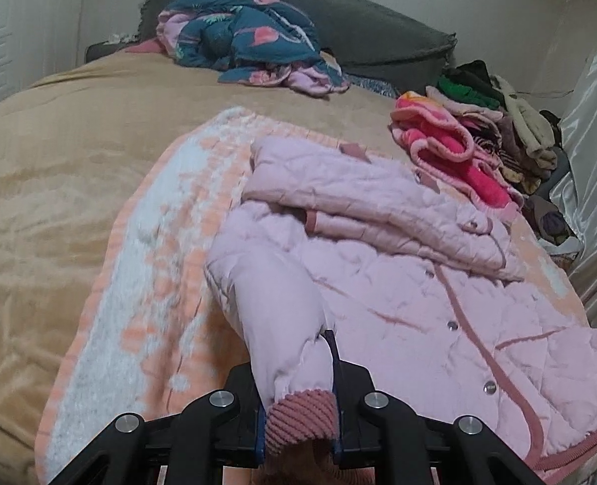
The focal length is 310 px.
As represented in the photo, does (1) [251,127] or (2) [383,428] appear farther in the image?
(1) [251,127]

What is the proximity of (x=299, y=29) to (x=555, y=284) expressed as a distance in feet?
4.666

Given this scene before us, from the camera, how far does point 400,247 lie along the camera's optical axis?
40.6 cm

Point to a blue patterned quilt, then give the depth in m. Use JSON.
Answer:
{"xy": [248, 39], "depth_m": 1.021}

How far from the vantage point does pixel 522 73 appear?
5.761 feet

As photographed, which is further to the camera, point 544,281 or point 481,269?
point 544,281

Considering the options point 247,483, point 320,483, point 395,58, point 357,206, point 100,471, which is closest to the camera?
point 100,471

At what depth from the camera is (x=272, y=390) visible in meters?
0.075

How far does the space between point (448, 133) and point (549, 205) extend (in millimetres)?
1208

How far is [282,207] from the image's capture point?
1.324 feet

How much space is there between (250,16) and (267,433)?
4.637 feet

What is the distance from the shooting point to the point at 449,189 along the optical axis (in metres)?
0.775

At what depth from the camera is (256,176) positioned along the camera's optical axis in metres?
0.411

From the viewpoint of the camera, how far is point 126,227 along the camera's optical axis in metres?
0.337

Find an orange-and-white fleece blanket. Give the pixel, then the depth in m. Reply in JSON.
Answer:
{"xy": [157, 269], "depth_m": 0.282}

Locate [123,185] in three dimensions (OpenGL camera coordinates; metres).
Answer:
(-0.269, 0.094, -0.416)

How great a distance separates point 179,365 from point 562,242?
1.900 metres

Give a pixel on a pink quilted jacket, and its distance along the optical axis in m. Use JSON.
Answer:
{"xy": [398, 269], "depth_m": 0.380}

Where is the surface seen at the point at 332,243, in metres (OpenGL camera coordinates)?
(0.043, -0.002, -0.384)

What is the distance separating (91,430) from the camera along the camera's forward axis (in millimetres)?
168
